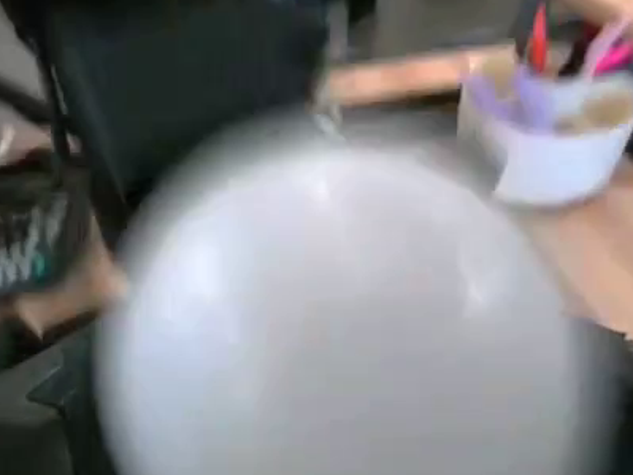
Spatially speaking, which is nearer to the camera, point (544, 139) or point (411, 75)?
point (544, 139)

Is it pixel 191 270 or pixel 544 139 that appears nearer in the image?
pixel 191 270

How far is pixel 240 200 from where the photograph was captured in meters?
0.065

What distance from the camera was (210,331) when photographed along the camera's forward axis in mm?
63

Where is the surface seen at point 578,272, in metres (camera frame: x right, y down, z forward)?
(0.222, 0.030, 0.454)

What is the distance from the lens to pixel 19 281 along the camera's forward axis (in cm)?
45.1

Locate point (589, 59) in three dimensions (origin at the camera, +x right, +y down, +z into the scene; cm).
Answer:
(22.9, -15.0, 44.2)

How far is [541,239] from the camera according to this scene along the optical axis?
0.482 m

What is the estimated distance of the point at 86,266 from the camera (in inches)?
19.28

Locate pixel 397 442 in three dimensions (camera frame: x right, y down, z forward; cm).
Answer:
(1.0, 2.5, 6.4)

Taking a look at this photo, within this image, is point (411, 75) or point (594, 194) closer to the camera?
point (594, 194)

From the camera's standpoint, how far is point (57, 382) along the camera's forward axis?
0.061m

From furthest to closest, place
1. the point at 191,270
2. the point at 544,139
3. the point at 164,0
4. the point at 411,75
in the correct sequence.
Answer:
the point at 411,75 → the point at 544,139 → the point at 164,0 → the point at 191,270

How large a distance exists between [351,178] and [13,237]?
20.79 inches

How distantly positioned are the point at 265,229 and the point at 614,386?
0.050m

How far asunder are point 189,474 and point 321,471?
0.054ft

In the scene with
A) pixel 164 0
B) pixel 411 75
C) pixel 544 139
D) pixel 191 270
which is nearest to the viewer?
pixel 191 270

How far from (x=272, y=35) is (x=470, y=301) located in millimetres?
86

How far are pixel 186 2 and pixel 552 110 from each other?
0.406m

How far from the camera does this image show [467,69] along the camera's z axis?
681 mm

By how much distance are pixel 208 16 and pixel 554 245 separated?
1.425 ft

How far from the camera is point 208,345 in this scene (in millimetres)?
63

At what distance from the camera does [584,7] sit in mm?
689
